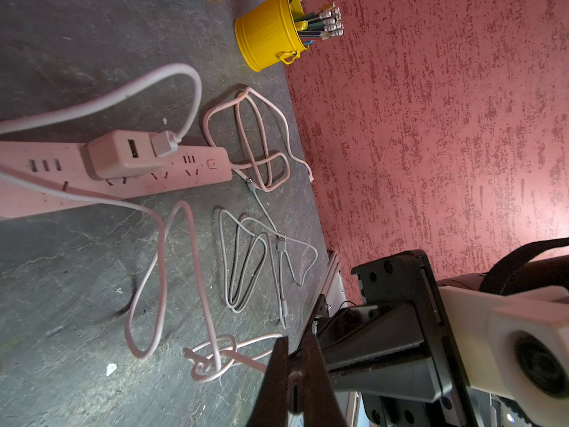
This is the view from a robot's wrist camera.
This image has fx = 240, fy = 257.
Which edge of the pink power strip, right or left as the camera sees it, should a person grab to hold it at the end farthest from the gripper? Left
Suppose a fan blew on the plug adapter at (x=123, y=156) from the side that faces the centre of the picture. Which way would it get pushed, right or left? Left
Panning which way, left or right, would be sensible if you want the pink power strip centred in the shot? Left
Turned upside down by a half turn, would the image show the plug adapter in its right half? Yes
